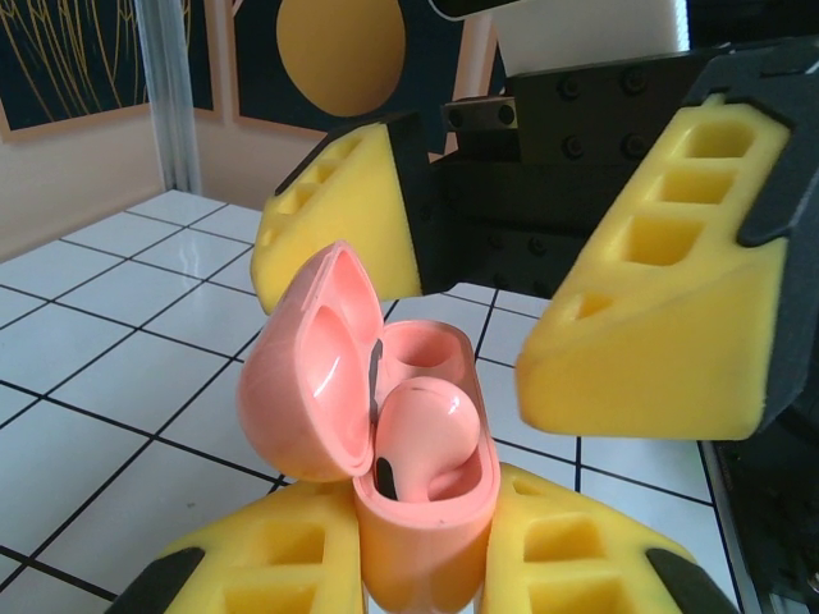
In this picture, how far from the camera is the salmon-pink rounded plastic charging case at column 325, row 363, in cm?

Approx. 7.4 cm

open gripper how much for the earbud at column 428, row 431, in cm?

Approx. 1.4 cm

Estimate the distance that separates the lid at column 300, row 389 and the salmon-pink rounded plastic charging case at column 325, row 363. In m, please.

Approx. 0.014 m

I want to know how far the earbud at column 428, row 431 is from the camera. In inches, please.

Approx. 2.7 in

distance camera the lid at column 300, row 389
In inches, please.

Approx. 2.4 in

